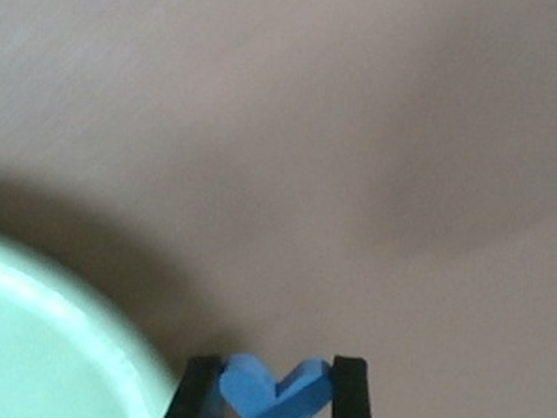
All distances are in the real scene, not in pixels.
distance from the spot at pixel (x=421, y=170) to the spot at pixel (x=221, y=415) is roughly nine centimetres
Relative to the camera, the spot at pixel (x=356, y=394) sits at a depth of fifteen centimetres.
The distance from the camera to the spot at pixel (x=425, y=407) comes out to twenty-four centimetres.
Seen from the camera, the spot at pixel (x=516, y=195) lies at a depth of twenty-one centimetres.
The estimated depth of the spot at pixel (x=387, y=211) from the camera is twenty-two centimetres.
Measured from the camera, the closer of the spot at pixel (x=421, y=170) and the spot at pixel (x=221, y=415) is the spot at pixel (x=221, y=415).
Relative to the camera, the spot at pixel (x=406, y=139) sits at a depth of twenty-one centimetres.
